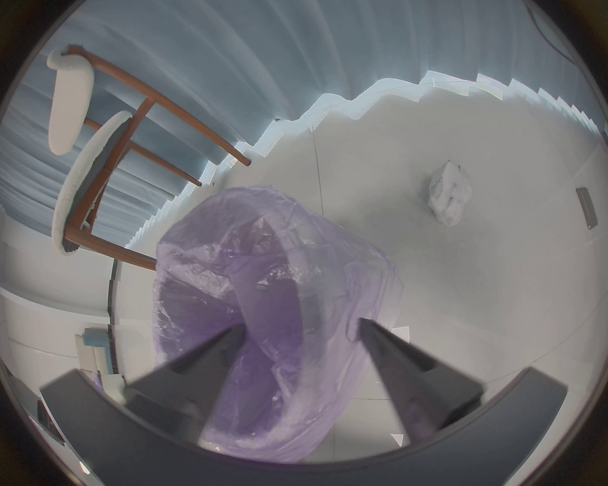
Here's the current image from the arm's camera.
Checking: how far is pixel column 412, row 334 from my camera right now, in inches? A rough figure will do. about 9 inches
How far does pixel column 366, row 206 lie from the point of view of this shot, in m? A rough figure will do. about 0.32 meters
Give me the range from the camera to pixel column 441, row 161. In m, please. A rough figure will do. about 0.27 meters
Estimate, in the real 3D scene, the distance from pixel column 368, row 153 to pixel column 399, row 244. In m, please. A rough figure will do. about 0.23 meters
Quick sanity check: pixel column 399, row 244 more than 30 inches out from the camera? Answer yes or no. no
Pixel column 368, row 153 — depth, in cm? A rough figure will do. about 35 centimeters
